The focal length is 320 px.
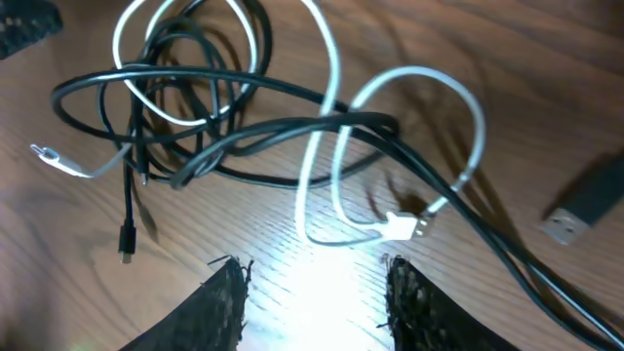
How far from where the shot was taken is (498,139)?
157 millimetres

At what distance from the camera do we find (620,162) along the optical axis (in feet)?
0.459

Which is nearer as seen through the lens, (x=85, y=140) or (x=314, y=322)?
(x=314, y=322)

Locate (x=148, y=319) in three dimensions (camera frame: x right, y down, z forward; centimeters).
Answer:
(-12.7, 11.5, 24.9)

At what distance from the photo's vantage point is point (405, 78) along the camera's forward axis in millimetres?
170

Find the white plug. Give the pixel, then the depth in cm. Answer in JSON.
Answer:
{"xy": [399, 226], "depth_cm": 16.6}

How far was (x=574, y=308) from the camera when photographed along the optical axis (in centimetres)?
14.8

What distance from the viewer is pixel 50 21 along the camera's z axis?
7.43 inches

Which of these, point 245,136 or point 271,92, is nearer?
point 245,136

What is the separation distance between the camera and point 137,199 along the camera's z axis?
0.802 feet

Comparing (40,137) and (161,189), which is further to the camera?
(40,137)

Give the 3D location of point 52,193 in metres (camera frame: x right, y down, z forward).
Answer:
(-0.229, 0.017, 0.279)

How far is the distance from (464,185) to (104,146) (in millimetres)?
263

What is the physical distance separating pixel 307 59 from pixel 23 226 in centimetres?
31.3

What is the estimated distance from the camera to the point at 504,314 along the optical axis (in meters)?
0.161

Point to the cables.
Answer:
(336, 121)

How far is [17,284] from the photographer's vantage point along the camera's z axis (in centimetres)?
30.6

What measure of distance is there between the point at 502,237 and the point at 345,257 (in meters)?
0.083

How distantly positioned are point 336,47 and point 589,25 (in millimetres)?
118
